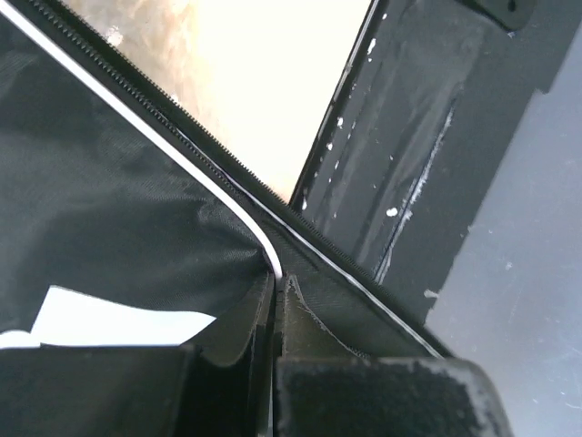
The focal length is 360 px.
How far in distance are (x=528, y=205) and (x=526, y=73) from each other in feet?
0.278

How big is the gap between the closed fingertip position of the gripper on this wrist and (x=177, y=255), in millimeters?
56

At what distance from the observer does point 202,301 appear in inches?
6.94

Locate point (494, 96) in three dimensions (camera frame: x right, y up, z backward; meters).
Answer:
(0.119, 0.075, -0.211)

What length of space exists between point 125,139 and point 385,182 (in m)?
0.135

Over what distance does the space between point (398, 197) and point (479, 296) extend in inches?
3.93

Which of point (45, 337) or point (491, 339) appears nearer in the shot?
point (45, 337)

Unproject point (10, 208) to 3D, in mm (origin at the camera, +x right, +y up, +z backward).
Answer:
(-122, 5, -149)

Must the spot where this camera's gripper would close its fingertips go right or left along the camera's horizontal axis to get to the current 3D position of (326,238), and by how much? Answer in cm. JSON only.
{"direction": "right", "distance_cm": 2.5}

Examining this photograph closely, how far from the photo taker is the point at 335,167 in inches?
7.61

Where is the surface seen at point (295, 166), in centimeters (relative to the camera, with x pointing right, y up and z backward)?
(-0.1, 2.9, -19.0)

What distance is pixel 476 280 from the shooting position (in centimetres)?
23.9

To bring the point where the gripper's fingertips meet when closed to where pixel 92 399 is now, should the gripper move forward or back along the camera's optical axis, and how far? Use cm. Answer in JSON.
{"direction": "back", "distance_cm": 11.8}

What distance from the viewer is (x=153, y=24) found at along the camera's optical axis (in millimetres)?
155

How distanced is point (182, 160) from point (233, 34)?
65 millimetres

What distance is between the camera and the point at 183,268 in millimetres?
173

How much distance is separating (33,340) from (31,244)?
0.047m

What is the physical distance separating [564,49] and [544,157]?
0.067 m

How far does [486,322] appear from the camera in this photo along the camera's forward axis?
25.0 cm

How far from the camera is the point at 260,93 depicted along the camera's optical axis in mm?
176

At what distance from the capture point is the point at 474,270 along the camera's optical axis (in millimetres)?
236

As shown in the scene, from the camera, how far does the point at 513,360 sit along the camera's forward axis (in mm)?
268

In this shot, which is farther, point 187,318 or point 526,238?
point 526,238

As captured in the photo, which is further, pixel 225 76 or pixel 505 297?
pixel 505 297

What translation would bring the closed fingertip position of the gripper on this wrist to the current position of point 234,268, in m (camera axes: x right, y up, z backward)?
(-0.021, 0.002, -0.019)

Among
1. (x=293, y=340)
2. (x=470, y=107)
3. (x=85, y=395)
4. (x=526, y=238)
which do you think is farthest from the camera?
(x=526, y=238)

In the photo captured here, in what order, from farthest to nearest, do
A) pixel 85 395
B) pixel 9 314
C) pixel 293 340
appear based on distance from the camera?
pixel 9 314 > pixel 293 340 > pixel 85 395
